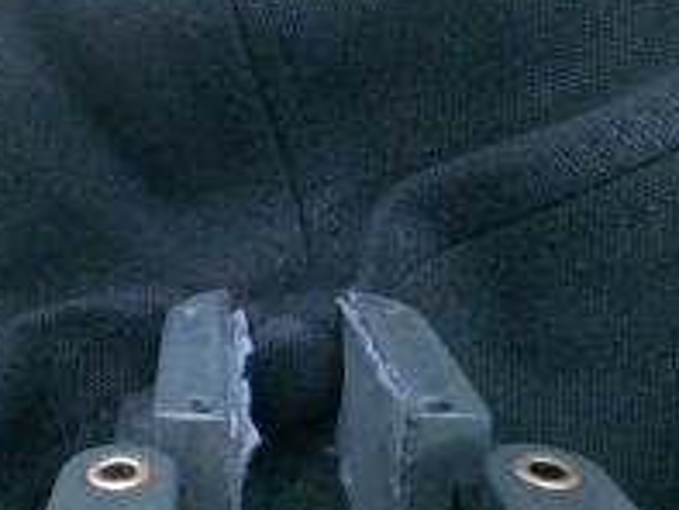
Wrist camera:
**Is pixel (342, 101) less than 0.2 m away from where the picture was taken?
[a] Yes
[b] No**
[a]

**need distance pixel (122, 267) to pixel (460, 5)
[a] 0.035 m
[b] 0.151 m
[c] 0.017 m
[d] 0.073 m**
[d]

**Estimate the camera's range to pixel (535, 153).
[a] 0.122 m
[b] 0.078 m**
[a]

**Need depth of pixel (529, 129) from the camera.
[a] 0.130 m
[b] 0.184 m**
[a]

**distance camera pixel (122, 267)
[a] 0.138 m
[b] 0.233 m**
[a]

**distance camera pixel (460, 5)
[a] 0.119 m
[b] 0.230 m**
[a]

